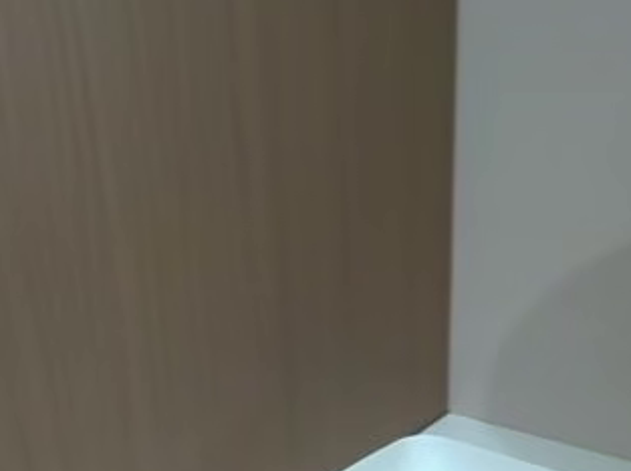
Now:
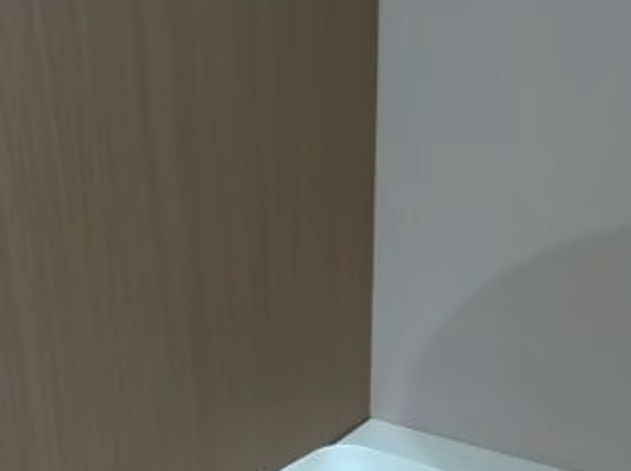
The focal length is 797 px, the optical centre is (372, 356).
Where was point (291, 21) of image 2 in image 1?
[373, 22]
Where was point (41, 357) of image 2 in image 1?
[140, 347]
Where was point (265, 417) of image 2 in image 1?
[347, 408]
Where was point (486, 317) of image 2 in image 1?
[566, 310]
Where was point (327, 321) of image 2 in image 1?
[407, 315]
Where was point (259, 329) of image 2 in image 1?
[341, 322]
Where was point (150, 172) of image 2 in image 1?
[240, 171]
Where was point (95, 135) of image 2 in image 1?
[190, 137]
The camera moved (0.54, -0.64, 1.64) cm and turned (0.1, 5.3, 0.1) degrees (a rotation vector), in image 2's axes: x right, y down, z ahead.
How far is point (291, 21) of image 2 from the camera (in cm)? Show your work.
Same point in image 1: (373, 22)
Lens distortion: small
With the camera's turn undone = (373, 22) rotated by (-0.1, -5.3, -0.1) degrees = (299, 22)
Shift in x = 299 - 291 = 8 px, too small to triangulate
Depth ≈ 69.1 cm
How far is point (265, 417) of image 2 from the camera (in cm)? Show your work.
Same point in image 1: (347, 408)
Lens distortion: small
With the camera's turn undone = (347, 408) rotated by (-0.1, -5.3, -0.1) degrees = (273, 410)
Shift in x = 273 - 265 = 8 px, too small to triangulate
Depth ≈ 78.5 cm
